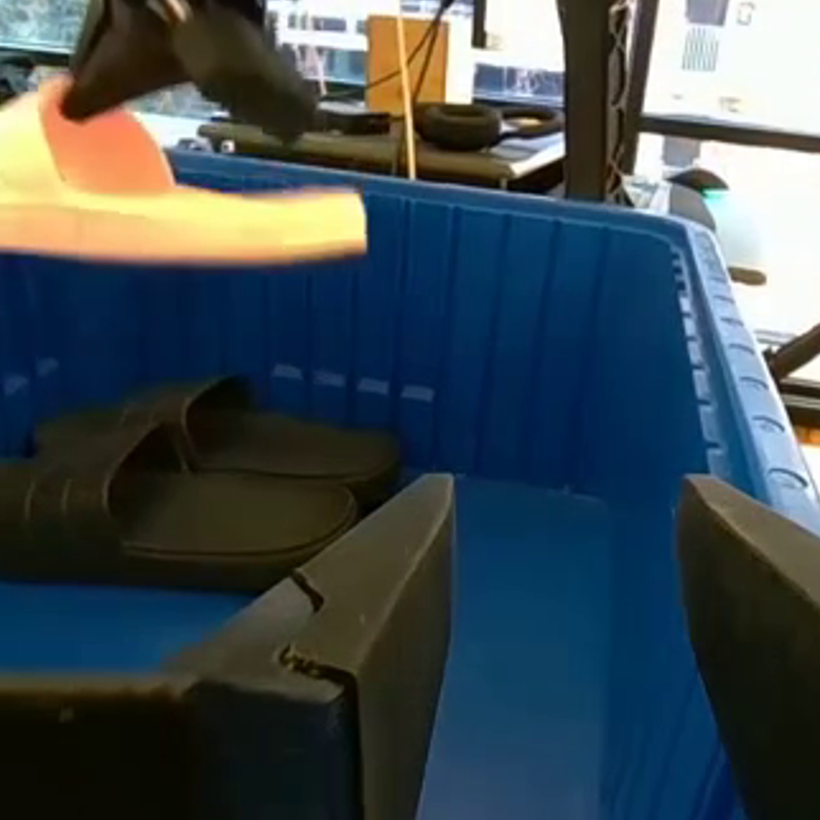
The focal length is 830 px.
Query: In gripper-forward terms, how far away is the black slide @ [92, 515] from the tips? In mm, please. No need to be exact.
Result: 286 millimeters ahead.
Query: Is the black slide @ [92, 515] located on the left relative to the gripper in this image?
Result: yes
